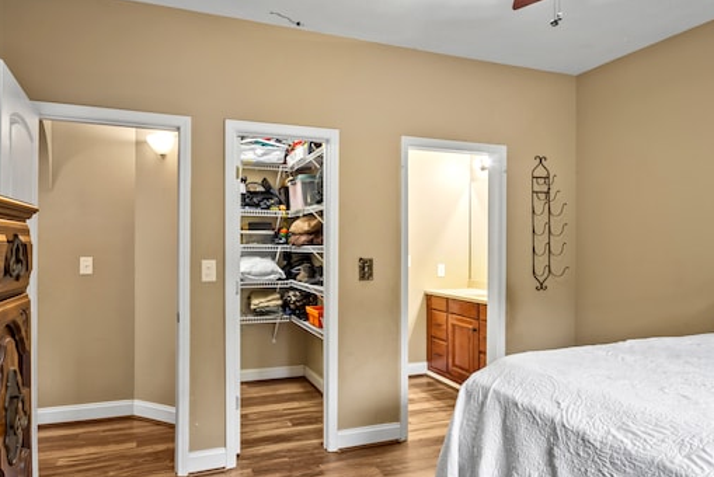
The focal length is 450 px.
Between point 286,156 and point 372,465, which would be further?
point 286,156

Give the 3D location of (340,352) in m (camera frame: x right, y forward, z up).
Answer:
(-0.11, 2.88, -0.74)

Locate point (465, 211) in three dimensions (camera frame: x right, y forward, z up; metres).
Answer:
(1.16, 4.99, 0.29)

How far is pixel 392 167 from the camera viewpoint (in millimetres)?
3059

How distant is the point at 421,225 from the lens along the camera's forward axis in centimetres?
479

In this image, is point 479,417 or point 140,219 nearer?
point 479,417

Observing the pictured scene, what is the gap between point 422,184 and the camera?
4.81m

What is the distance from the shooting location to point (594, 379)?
1.61m

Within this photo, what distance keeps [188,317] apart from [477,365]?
8.37 ft

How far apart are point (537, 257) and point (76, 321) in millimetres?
3524

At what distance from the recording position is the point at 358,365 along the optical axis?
9.62ft

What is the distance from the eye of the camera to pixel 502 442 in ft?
5.26

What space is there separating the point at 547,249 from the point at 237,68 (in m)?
2.63

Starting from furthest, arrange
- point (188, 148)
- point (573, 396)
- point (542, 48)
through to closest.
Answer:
point (542, 48) → point (188, 148) → point (573, 396)

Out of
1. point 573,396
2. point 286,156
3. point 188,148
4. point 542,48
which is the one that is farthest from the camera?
point 286,156

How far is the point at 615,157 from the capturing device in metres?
3.44

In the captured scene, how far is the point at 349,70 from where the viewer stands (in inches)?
117

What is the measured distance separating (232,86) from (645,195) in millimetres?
2843

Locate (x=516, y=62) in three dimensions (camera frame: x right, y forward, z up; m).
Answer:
(1.16, 3.44, 1.29)

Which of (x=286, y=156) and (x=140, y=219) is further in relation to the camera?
(x=286, y=156)

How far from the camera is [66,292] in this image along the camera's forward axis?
3.12m

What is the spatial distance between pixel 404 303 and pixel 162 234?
187 centimetres

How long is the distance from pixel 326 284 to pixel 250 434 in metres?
1.20
